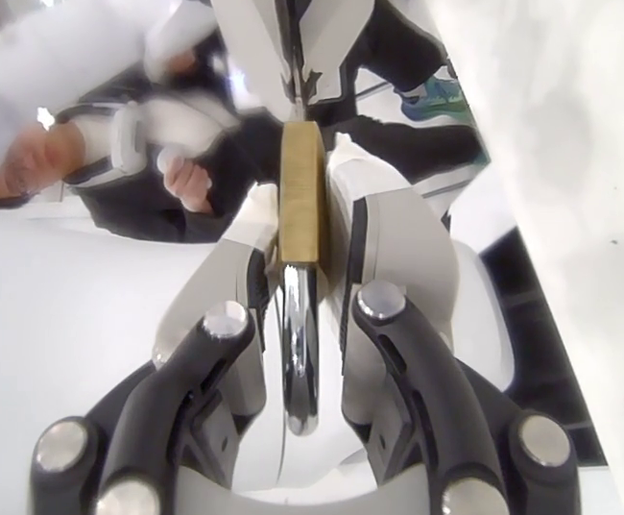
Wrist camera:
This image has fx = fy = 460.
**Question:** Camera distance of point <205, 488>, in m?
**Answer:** ~0.067 m.

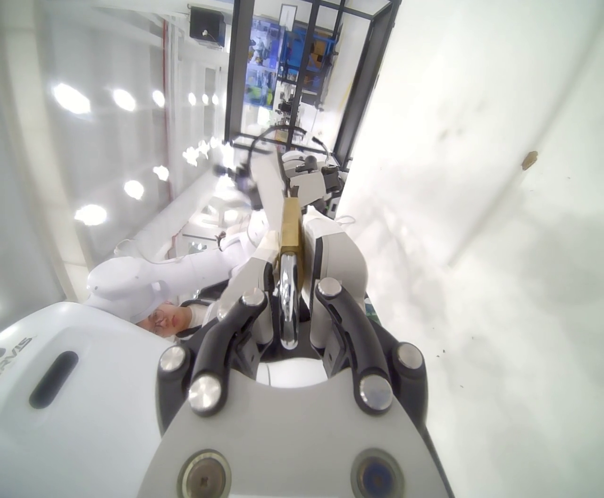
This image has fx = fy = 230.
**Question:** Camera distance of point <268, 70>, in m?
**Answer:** ~3.689 m.

